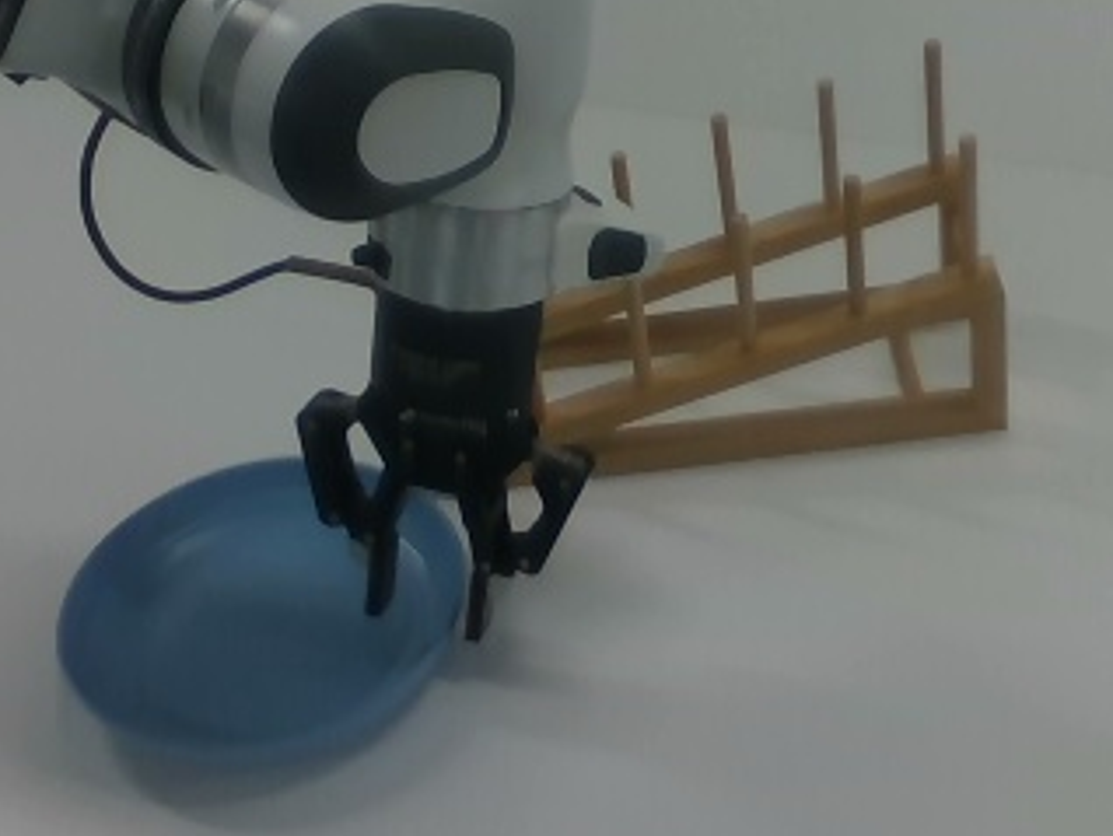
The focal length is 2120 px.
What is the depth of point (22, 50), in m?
0.824
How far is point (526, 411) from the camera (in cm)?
94.6
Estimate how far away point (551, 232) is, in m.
0.903
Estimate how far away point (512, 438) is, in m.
0.944
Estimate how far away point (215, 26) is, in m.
0.814
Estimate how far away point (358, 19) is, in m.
0.794
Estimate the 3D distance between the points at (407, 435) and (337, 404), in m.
0.044
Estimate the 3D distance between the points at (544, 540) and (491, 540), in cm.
2.5
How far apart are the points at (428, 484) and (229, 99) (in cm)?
24.1
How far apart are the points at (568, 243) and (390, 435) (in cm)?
12.9
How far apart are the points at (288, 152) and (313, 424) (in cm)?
21.3
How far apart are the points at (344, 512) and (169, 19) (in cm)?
26.8
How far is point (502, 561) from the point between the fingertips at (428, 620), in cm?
5.7
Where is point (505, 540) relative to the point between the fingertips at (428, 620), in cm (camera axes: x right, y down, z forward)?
3.7, -4.2, -2.4
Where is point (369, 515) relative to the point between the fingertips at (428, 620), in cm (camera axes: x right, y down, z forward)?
-2.6, -5.3, -2.4
